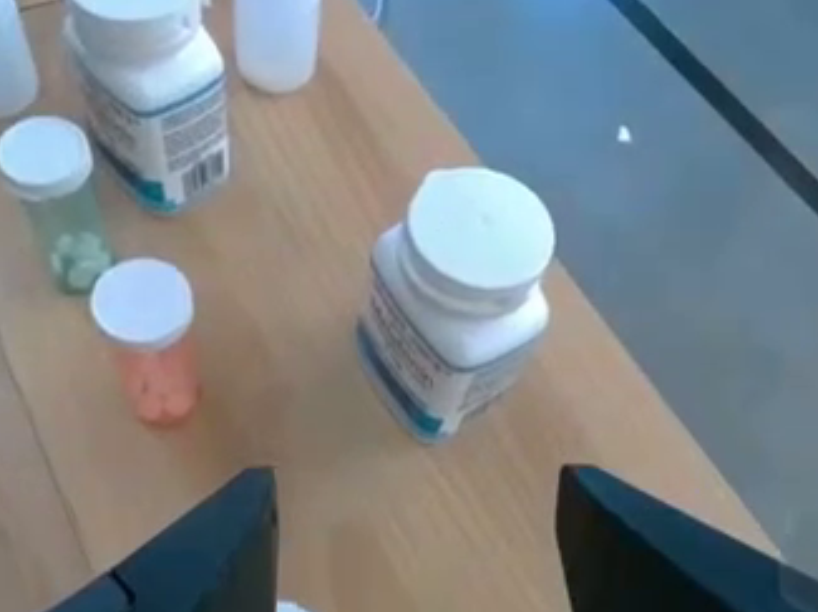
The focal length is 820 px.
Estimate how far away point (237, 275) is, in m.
0.296
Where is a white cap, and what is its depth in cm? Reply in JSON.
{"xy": [144, 290], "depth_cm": 21.8}
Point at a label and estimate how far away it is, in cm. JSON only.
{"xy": [167, 144], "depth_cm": 27.3}
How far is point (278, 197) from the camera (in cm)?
31.5
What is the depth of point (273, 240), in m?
0.305
